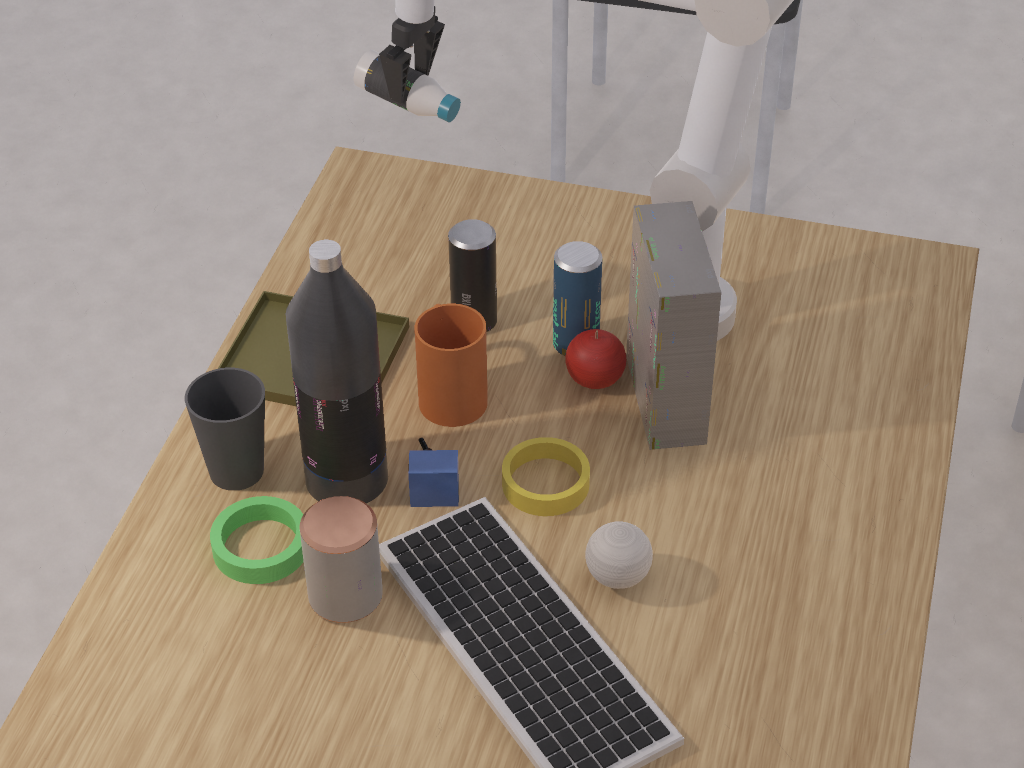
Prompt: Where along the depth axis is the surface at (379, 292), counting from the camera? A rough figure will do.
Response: 2.2 m

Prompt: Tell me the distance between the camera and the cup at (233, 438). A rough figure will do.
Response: 1.9 m

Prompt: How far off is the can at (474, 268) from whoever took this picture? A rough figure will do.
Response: 2.0 m

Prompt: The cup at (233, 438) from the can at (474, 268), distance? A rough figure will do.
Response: 0.3 m

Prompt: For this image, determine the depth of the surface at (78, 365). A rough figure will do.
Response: 3.2 m

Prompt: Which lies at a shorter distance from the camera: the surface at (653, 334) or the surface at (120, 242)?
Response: the surface at (653, 334)

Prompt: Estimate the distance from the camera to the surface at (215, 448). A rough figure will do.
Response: 1.9 m

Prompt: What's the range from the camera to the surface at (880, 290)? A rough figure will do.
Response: 2.2 m

